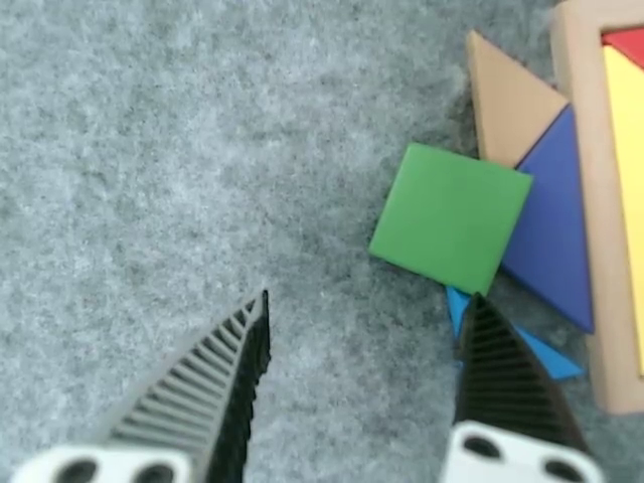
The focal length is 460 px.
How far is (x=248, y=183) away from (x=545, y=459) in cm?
10.3

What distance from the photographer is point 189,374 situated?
95 millimetres

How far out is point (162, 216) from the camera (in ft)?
0.48

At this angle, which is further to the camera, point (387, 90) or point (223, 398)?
point (387, 90)

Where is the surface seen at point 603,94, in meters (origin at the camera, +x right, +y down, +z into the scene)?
(0.081, -0.040, 0.127)

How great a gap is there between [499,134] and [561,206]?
27mm

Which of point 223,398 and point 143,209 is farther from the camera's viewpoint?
point 143,209

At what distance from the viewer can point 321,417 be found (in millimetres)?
146

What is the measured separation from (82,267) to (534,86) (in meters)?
0.15

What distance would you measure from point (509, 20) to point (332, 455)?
5.61 inches

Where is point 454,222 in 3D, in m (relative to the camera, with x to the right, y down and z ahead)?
(0.039, -0.004, 0.125)

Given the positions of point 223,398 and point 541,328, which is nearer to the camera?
point 223,398

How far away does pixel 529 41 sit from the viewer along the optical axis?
13.5cm

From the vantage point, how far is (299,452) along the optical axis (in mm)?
147

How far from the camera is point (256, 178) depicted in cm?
14.2

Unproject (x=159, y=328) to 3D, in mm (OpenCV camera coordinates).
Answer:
(-48, 29, 147)

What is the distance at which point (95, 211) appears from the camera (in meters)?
0.15

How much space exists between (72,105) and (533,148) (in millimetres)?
141

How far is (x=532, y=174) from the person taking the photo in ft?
0.42

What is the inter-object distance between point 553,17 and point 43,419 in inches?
8.03

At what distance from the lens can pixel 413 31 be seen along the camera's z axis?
0.14m
